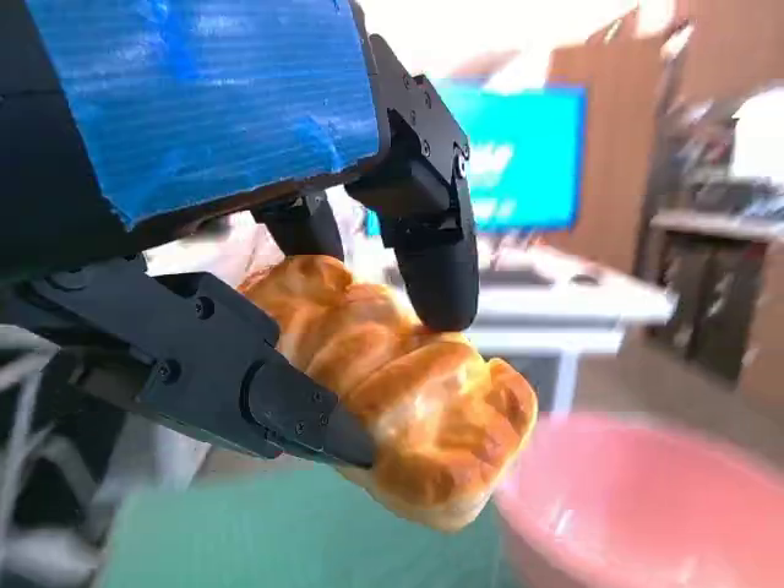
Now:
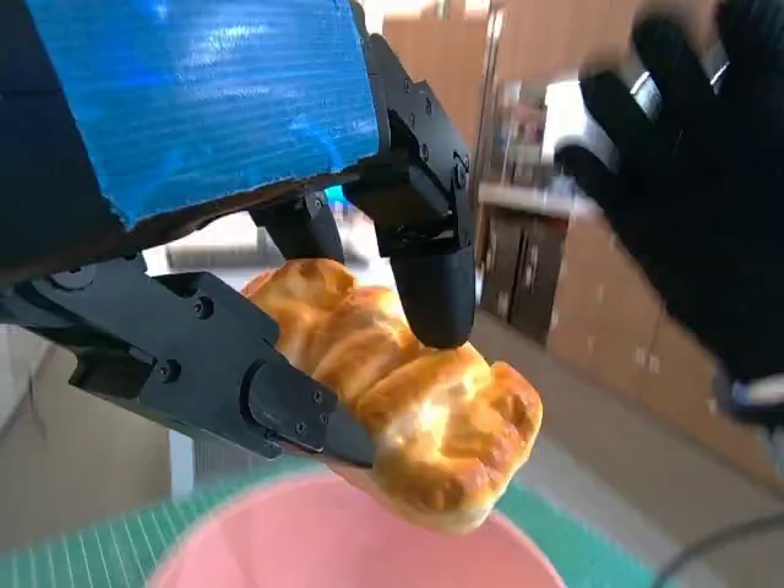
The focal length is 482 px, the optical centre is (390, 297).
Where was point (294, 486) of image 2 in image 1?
[564, 427]
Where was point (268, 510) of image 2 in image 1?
[547, 440]
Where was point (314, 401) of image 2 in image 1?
on the gripper
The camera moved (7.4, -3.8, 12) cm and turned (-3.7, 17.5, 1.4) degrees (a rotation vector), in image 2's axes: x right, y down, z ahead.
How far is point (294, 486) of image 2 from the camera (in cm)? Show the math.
In image 1: (564, 427)
Lens distortion: small
With the camera's turn undone = (564, 427) rotated by (3.7, -17.5, -1.4) degrees = (411, 385)
Shift in x = 411 - 294 = 117 px
Pixels from centre = 411 - 390 = 21 px
Depth = (focal length × move right - pixels from centre × move ahead) / shift = (482 × 7.4 - 21 × 12) / 117 = (3566.8 - 252) / 117 = 3314.8 / 117 = 28.3 cm
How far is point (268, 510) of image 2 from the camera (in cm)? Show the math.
In image 1: (547, 440)
Lens distortion: small
With the camera's turn undone = (547, 440) rotated by (3.7, -17.5, -1.4) degrees = (396, 398)
Shift in x = 396 - 268 = 128 px
Pixels from centre = 396 - 390 = 6 px
Depth = (focal length × move right - pixels from centre × move ahead) / shift = (482 × 7.4 - 6 × 12) / 128 = (3566.8 - 72) / 128 = 3494.8 / 128 = 27.3 cm
